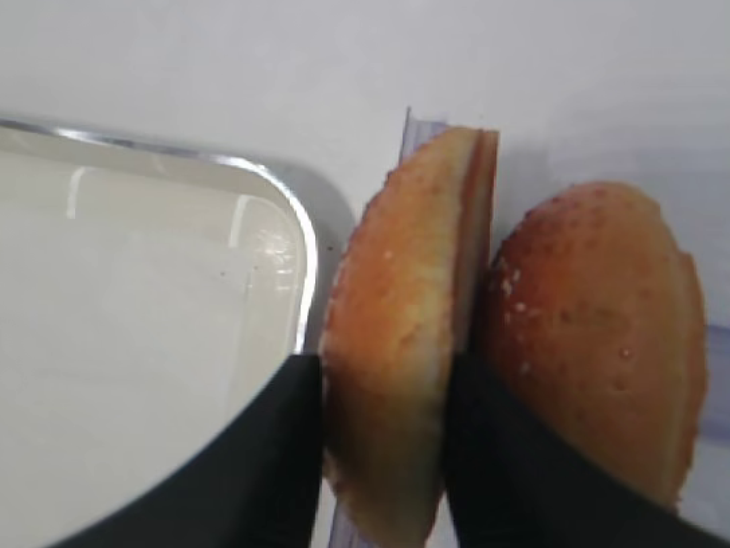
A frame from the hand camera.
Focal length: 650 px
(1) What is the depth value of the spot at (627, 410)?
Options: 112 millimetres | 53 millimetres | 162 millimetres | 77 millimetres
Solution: 112 millimetres
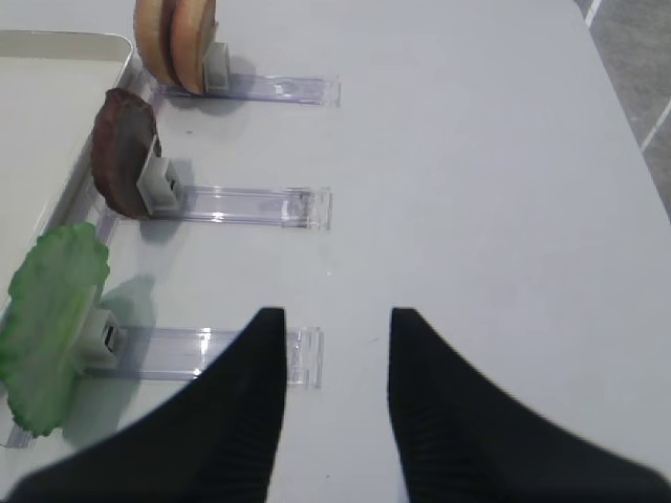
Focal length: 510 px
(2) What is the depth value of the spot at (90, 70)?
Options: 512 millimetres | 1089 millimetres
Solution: 512 millimetres
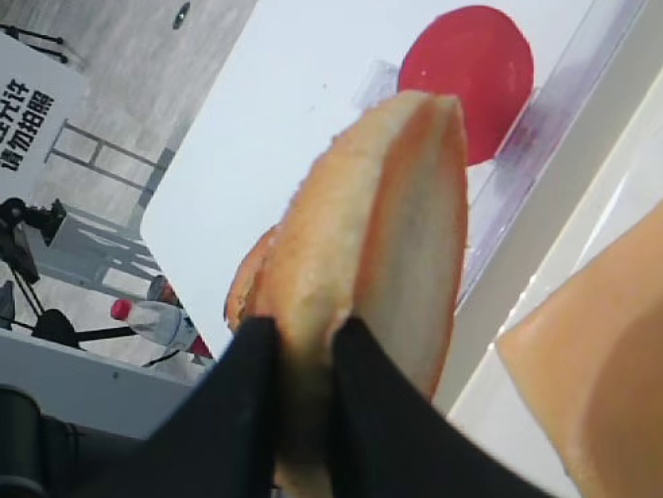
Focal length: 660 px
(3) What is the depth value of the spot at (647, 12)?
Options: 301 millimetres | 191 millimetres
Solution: 301 millimetres
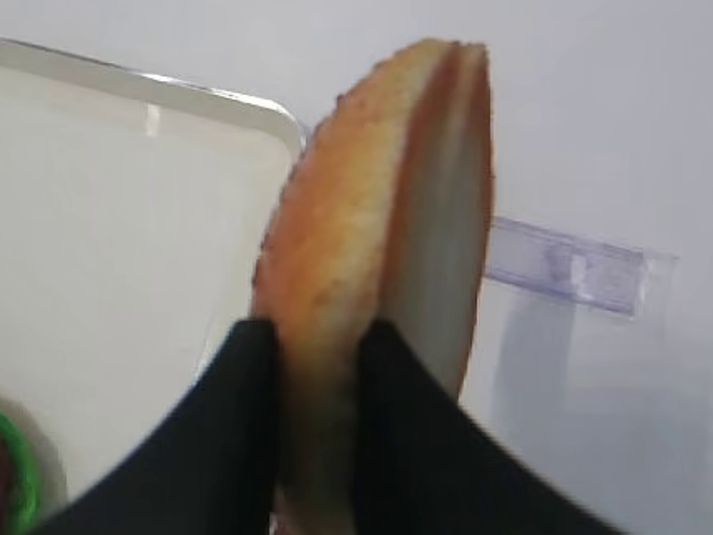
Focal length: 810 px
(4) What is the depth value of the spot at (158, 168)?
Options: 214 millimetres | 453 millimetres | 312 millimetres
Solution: 453 millimetres
